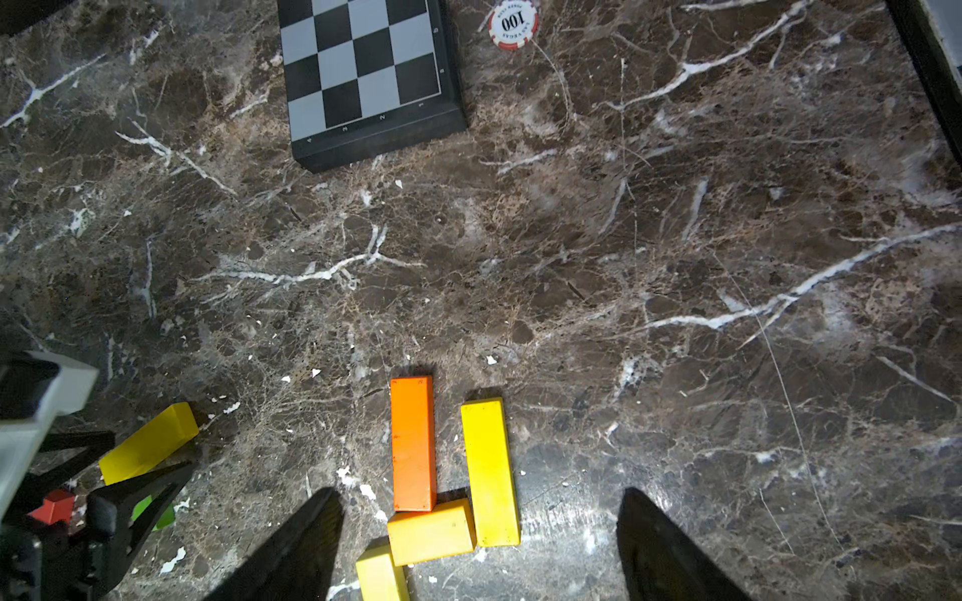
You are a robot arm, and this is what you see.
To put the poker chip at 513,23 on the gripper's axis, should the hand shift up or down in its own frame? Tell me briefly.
Go up.
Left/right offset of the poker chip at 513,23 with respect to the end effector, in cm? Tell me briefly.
That's 2.8 cm right.
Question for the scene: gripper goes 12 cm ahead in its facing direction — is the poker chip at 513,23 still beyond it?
yes
